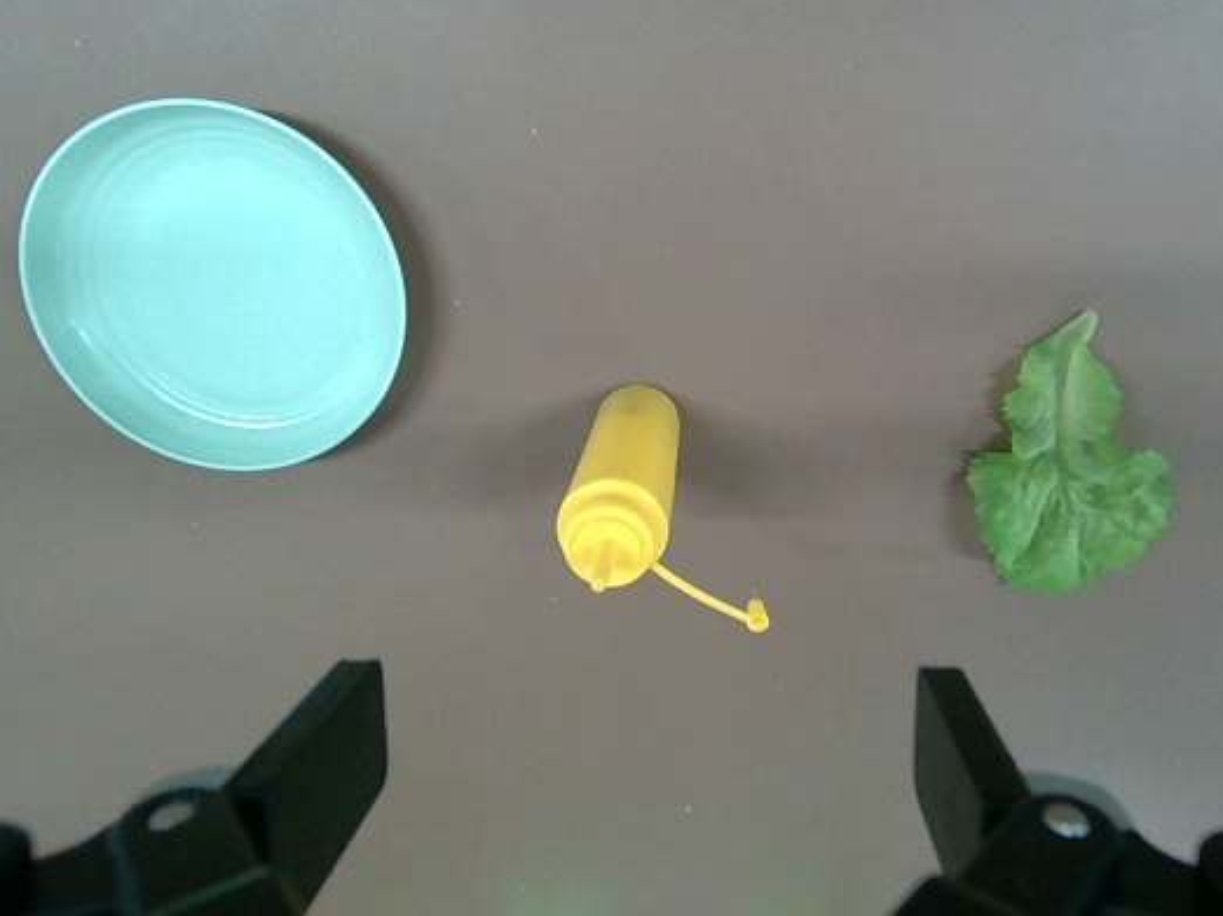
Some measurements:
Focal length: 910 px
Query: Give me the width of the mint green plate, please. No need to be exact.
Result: That'd be about 0.20 meters.
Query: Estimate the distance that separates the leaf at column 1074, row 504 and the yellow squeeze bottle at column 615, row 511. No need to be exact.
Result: Best guess: 0.29 meters.
